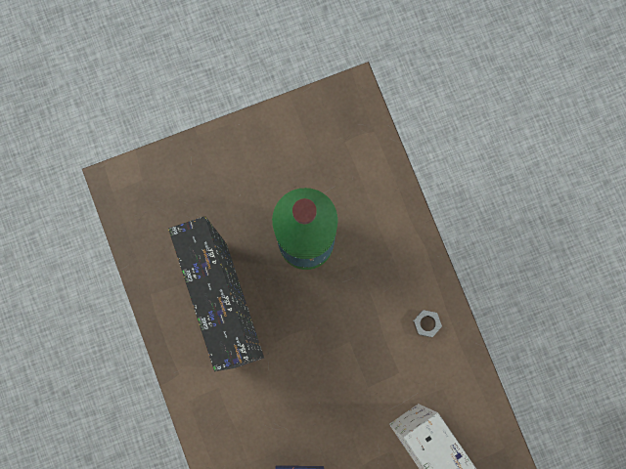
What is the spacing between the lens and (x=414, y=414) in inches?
49.85

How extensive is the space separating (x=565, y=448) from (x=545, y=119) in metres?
0.85

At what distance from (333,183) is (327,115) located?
0.370ft

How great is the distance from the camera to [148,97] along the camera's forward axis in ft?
7.56

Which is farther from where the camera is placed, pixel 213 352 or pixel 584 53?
pixel 584 53

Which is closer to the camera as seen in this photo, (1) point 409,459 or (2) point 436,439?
(2) point 436,439

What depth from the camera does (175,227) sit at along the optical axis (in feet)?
3.65

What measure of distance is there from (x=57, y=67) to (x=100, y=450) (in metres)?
1.01

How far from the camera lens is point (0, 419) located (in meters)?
2.19

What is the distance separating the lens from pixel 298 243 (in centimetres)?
113.7

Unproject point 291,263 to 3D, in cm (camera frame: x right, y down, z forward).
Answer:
(-3.2, 4.5, 133.9)

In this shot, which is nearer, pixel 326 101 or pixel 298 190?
pixel 298 190

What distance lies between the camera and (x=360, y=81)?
4.676 ft

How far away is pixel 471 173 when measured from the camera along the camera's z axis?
2.28 m

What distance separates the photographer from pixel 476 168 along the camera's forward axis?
2279 millimetres

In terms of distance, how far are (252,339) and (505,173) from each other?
4.079 feet

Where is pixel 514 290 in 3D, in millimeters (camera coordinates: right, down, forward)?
(518, 145, 2234)

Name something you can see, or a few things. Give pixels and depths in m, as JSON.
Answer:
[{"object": "box", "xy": [215, 294], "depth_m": 1.100}]
